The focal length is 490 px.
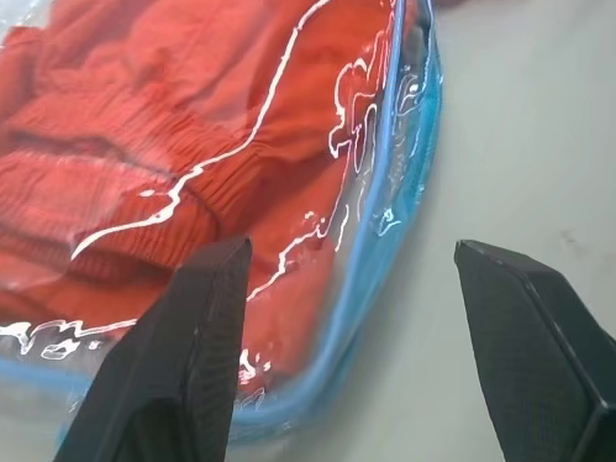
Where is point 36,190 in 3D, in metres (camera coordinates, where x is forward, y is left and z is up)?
(0.167, 0.092, 0.014)

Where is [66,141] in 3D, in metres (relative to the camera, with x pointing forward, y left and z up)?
(0.180, 0.089, 0.033)

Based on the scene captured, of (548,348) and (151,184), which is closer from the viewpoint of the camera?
(548,348)

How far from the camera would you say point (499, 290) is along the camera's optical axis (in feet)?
0.265

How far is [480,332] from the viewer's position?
0.090 meters

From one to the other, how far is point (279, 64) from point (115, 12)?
3.27 inches

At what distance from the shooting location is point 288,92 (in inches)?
7.29

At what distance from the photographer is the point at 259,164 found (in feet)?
0.559

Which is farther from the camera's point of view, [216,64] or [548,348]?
[216,64]

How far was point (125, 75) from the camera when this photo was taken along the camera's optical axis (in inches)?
7.64

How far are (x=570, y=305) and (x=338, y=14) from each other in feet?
0.562

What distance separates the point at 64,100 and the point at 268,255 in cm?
10.4

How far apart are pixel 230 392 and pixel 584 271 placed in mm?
169

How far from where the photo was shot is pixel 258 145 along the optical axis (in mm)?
173

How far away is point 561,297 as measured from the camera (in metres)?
0.070

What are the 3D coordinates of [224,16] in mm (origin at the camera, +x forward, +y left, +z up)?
(204, 35, 90)

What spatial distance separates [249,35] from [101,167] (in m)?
0.079

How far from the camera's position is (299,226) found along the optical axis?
0.170 m

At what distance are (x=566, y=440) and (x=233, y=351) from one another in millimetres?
51

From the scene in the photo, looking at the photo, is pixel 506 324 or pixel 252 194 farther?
pixel 252 194

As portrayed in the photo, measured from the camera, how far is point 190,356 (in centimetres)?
6.4
